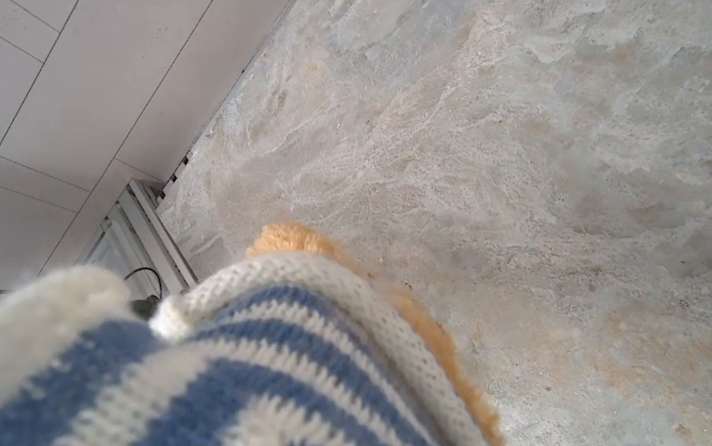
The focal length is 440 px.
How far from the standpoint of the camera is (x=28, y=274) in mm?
647

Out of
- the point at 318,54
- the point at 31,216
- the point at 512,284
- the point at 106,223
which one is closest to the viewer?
the point at 512,284

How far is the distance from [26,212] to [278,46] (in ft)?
1.32

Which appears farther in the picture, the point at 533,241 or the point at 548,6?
the point at 548,6

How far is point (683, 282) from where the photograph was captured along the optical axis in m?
0.33

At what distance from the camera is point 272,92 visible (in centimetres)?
57.8

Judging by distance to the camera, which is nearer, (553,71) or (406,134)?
(553,71)

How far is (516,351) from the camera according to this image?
367 millimetres

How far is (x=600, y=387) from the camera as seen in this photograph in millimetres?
334

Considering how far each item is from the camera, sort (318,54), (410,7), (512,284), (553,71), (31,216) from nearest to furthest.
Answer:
(512,284)
(553,71)
(410,7)
(318,54)
(31,216)

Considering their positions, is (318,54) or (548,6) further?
(318,54)

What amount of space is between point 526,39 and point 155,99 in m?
0.47

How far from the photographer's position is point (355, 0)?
0.55m

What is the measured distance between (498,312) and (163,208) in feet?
1.54

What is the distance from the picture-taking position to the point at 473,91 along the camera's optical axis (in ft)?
1.49

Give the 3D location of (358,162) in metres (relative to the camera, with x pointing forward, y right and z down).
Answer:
(0.492, 0.000, -0.054)

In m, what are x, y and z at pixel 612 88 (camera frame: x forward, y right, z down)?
(0.397, 0.208, -0.097)

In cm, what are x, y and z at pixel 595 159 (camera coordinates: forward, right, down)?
(38.6, 19.4, -4.4)

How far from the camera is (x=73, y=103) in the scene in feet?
1.87

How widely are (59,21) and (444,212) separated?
46.6 cm

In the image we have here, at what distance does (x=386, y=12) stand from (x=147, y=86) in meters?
0.33

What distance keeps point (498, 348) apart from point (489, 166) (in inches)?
6.07

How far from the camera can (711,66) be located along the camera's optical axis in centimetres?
36.9
